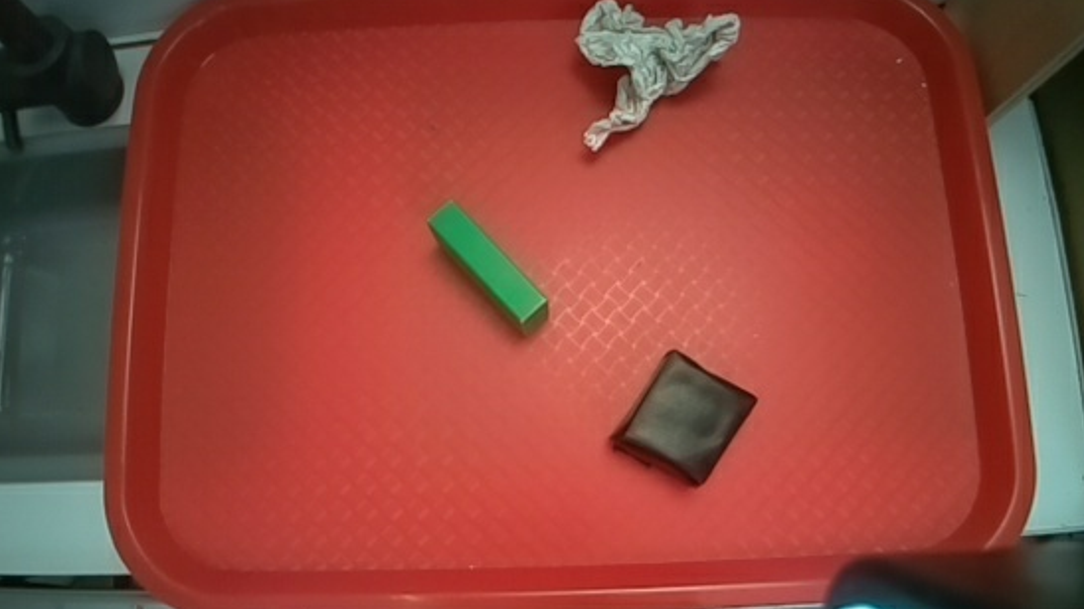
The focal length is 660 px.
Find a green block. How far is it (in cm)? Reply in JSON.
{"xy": [487, 267], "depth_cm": 28.5}
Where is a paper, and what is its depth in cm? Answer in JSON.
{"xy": [653, 58], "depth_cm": 30.4}
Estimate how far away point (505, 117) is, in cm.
31.5
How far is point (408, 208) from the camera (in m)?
0.308
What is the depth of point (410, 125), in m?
0.314
